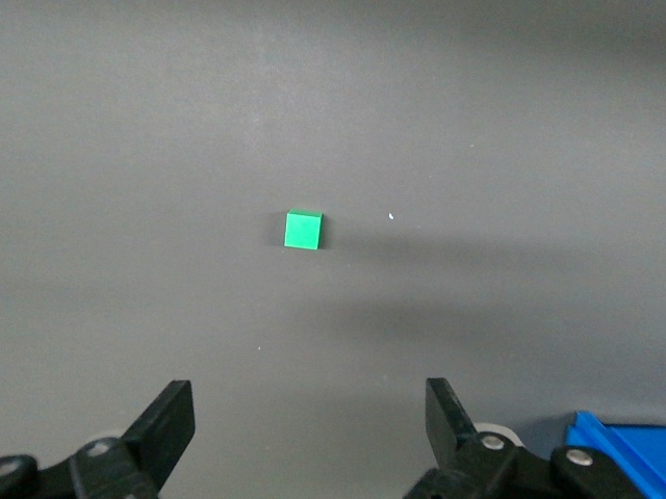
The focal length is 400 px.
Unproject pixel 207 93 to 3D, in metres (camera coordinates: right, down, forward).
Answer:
(-0.136, -0.170, 0.423)

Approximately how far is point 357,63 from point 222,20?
14.4 centimetres

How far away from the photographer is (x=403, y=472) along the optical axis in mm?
529

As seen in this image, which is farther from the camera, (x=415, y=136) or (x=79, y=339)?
(x=79, y=339)

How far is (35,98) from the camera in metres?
0.427

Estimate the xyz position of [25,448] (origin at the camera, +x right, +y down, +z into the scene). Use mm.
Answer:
(-410, 257, 529)

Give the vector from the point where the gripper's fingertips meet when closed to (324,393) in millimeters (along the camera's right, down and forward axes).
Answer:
(-5, 112, 339)

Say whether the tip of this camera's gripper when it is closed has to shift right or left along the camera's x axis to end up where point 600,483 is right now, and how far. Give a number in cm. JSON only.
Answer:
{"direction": "right", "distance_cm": 6.9}

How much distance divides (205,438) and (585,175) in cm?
55.6

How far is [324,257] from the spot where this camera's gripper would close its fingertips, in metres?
0.304

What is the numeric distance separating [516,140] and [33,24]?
516mm

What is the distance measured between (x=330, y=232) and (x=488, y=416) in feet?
1.013

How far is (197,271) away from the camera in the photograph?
46.9 centimetres

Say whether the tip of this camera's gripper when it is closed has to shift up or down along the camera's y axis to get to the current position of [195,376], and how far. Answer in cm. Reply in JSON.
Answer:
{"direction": "down", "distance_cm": 9.1}

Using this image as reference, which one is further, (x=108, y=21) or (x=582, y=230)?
(x=582, y=230)

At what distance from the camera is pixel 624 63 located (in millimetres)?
411

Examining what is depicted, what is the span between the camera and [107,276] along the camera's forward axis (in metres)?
0.472

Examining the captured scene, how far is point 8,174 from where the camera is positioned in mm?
446

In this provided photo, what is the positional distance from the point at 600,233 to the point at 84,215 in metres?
0.586

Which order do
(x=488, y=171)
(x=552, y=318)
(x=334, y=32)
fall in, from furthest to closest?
(x=552, y=318), (x=488, y=171), (x=334, y=32)

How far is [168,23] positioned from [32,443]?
1.800 ft

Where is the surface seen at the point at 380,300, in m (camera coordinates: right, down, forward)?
(0.052, 0.055, 0.474)

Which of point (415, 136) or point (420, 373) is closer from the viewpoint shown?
point (415, 136)

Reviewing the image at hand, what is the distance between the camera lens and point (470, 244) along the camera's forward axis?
45.7 cm

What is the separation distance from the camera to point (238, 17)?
40.6 cm

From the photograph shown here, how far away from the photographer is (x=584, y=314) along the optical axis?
47.5 cm

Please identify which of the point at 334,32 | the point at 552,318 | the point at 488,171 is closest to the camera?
the point at 334,32
